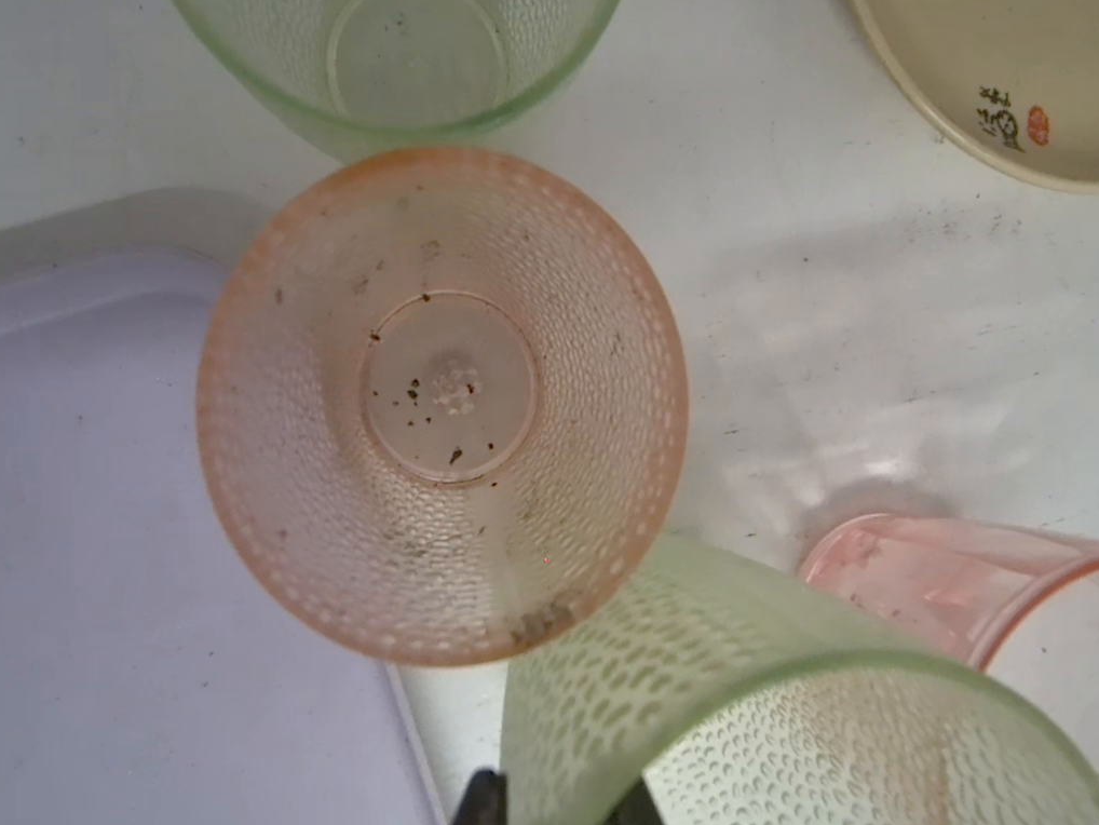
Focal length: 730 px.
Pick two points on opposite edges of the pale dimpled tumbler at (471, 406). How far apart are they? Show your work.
Physical size ≈ 7.4 cm
Opposite edges: (198, 406), (686, 406)
Size in pixels = 686 − 198 = 488 px
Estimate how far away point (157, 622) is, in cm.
17.6
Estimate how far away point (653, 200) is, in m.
0.192
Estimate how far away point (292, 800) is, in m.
0.182
